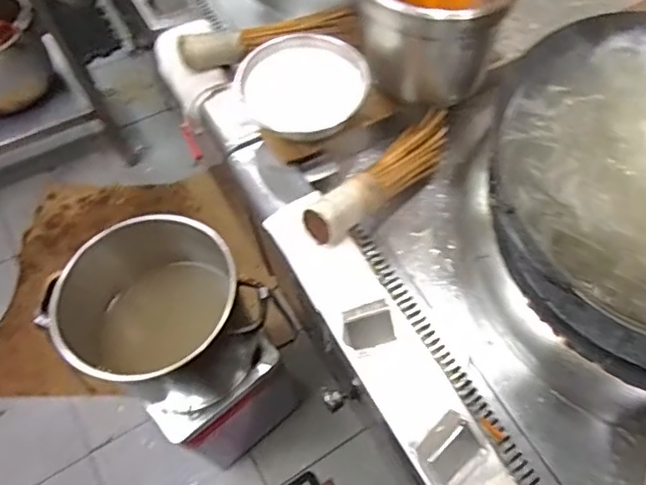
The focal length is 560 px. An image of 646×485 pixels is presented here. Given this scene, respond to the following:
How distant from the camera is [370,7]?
713 mm

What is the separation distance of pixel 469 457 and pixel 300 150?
0.452 m

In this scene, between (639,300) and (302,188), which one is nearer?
(639,300)

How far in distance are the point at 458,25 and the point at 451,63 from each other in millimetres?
64

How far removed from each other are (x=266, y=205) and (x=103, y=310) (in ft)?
1.443

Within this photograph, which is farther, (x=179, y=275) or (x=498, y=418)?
(x=179, y=275)

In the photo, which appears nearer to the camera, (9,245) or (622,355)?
(622,355)

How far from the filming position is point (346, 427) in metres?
1.340

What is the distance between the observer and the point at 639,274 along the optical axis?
486 mm

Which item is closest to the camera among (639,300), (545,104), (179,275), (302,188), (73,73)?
(639,300)

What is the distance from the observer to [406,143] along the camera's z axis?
0.760 metres

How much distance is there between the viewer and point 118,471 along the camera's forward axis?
4.492 ft

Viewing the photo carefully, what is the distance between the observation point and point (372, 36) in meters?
0.748

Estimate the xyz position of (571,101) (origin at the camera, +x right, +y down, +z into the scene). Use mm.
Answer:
(284, -161, 600)

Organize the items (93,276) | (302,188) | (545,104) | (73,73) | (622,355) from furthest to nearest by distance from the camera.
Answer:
(73,73)
(93,276)
(302,188)
(545,104)
(622,355)

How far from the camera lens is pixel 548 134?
579 mm

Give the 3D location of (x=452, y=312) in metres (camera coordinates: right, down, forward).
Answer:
(0.172, 0.091, 0.713)

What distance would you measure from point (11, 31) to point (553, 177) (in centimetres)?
149.4

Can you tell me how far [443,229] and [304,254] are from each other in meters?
0.198

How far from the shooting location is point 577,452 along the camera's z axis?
612 millimetres

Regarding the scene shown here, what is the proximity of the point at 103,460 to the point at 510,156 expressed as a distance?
1222mm

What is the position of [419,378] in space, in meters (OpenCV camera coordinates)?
(0.112, 0.153, 0.626)

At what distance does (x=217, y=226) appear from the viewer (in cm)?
170.9
